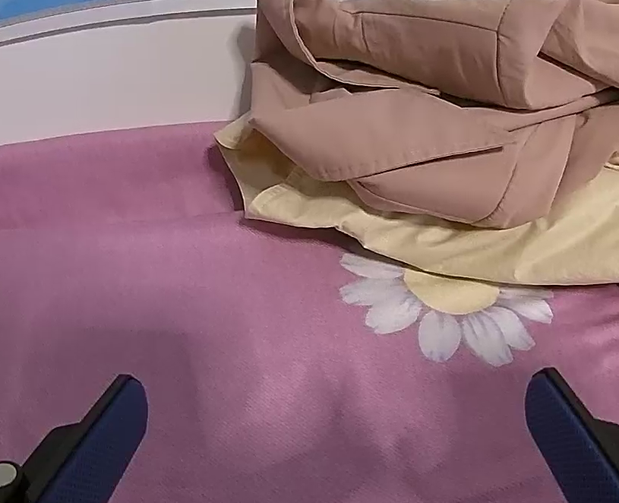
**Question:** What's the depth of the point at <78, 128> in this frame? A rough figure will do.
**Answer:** 37 cm, roughly.

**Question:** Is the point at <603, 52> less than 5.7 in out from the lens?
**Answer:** No.

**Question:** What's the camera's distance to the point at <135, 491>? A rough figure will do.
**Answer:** The camera is 18 cm from the point at <135, 491>.

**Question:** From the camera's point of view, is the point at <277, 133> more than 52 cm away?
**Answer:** No.

